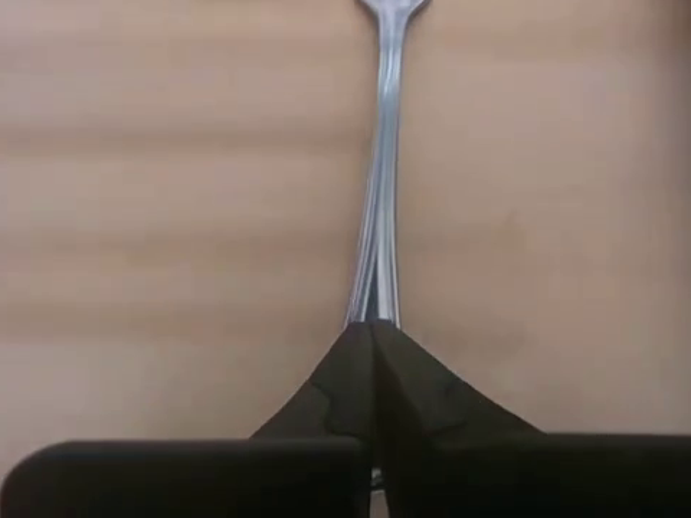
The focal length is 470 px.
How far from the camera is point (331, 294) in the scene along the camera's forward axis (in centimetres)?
11.4

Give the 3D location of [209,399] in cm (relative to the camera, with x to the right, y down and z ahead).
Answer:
(-3.2, 3.3, 10.9)

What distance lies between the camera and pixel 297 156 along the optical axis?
0.119 meters

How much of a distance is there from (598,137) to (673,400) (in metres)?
0.065

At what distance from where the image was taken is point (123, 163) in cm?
11.9

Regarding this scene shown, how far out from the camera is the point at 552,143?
119 millimetres

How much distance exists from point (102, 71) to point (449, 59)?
0.092m

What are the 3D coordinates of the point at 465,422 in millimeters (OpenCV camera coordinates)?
(16, 22, 62)

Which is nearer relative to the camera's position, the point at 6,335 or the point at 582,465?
the point at 582,465

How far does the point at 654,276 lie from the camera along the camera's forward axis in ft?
0.375

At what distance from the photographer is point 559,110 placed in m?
0.121

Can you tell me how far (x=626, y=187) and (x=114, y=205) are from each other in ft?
0.421

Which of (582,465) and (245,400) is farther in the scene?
(245,400)

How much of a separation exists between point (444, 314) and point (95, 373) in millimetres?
85

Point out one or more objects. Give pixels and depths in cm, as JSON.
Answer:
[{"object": "table", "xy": [85, 216], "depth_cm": 11.6}, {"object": "fork", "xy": [380, 171], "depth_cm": 11.6}]

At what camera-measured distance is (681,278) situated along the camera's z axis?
0.114 m

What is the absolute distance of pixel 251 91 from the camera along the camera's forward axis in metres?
0.122
